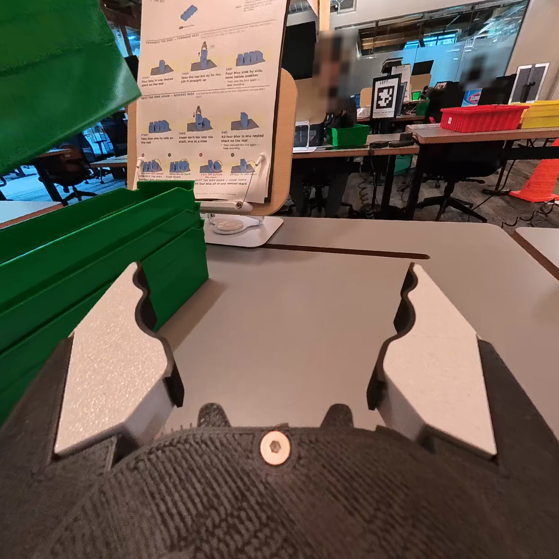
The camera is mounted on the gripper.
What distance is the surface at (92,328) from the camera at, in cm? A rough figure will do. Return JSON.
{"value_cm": 8}

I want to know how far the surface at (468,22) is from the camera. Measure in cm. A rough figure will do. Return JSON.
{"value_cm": 466}

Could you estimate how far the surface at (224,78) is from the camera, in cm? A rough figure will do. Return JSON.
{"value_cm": 42}

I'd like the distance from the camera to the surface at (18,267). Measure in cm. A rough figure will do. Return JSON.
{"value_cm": 18}

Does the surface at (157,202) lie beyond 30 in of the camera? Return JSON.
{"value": false}

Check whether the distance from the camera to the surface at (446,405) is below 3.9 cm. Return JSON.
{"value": false}

